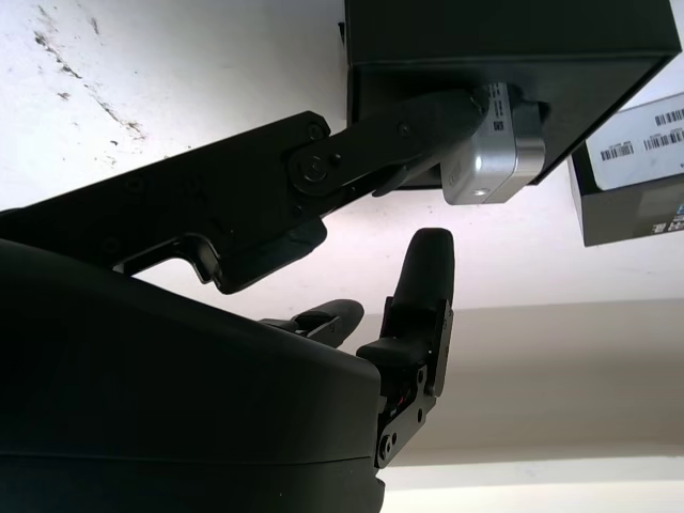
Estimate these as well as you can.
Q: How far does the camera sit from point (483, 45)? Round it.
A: It's about 4 in away.
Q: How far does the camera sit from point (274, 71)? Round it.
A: It's about 6 in away.
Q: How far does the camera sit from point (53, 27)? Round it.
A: It's about 6 in away.
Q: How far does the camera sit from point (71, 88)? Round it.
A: It's about 7 in away.
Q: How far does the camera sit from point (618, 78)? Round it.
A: It's about 5 in away.
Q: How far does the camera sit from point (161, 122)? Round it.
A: It's about 8 in away.
